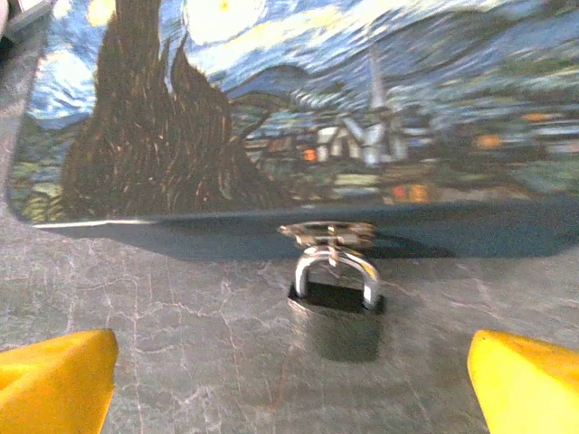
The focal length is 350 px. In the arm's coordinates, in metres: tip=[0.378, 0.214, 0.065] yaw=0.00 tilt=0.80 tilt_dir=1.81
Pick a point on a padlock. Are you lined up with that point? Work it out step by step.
Padlock: at (336, 320)
Where the gripper would land, going straight down: (315, 343)
Offset right in the image ~ 0.009 m
Offset up in the image ~ 0.008 m
Image right, in the arm's axes = (cos(yaw), sin(yaw)) = (cos(0.00), sin(0.00)) = (1.000, 0.000)
Image up, in the arm's axes = (-sin(yaw), cos(yaw)) = (0.000, 1.000)
Move = offset right * image right + offset up * image up = 0.009 * (1.000, 0.000) + 0.008 * (0.000, 1.000) = (0.009, 0.008) m
Target = tip + move = (0.378, 0.214) + (0.009, 0.008) = (0.387, 0.222) m
Distance to move = sqrt(0.009**2 + 0.008**2) = 0.012 m
Lined up (within 0.02 m)? 0.012 < 0.02, so yes
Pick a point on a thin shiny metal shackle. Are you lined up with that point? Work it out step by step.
Thin shiny metal shackle: at (318, 253)
Where the gripper would land, going straight down: (315, 343)
Offset right in the image ~ 0.006 m
Offset up in the image ~ 0.026 m
Image right, in the arm's axes = (cos(yaw), sin(yaw)) = (cos(0.00), sin(0.00)) = (1.000, 0.000)
Image up, in the arm's axes = (-sin(yaw), cos(yaw)) = (0.000, 1.000)
Move = offset right * image right + offset up * image up = 0.006 * (1.000, 0.000) + 0.026 * (0.000, 1.000) = (0.006, 0.026) m
Target = tip + move = (0.378, 0.214) + (0.006, 0.026) = (0.384, 0.240) m
Distance to move = sqrt(0.006**2 + 0.026**2) = 0.027 m
Lined up (within 0.02 m)? 0.027 >= 0.02, so no
